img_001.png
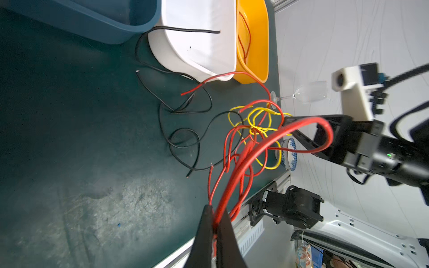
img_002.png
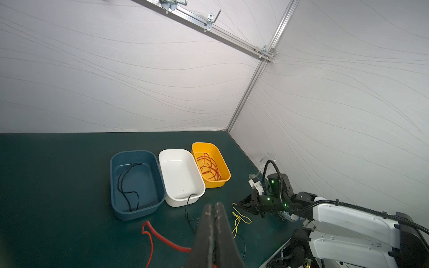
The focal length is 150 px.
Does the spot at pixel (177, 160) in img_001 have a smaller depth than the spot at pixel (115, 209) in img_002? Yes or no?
Yes.

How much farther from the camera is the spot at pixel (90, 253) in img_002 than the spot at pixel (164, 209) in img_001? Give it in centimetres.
15.9

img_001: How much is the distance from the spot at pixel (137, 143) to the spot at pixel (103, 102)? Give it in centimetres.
6.3

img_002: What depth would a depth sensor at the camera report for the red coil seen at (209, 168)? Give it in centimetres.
80.2

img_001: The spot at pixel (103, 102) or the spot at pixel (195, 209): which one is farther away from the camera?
spot at pixel (195, 209)

